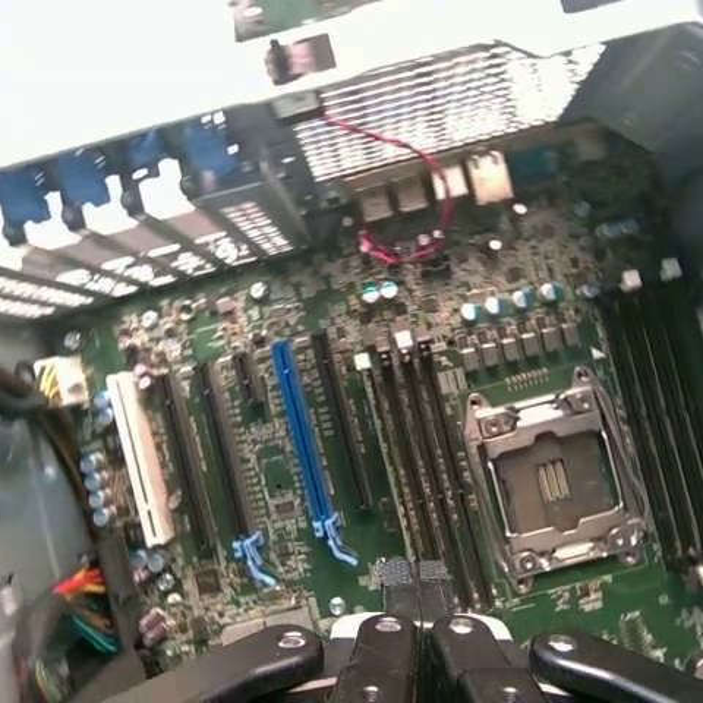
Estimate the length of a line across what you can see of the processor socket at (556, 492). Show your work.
True size ≈ 8.5 cm
Endpoints: (531, 399), (575, 563)
Apparent size = sqrt((575 - 531)^2 + (563 - 399)^2) = 170 px
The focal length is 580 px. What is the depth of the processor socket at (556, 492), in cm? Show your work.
Distance from the camera = focal length * true size / apparent size = 580 * 8.5 / 170 = 29.0 cm
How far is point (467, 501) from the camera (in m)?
0.29
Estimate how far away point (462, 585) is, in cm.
29.1
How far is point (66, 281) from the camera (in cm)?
24.8
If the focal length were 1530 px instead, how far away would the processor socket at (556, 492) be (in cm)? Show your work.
Distance from the camera = focal length * true size / apparent size = 1530 * 8.5 / 170 = 76.5 cm
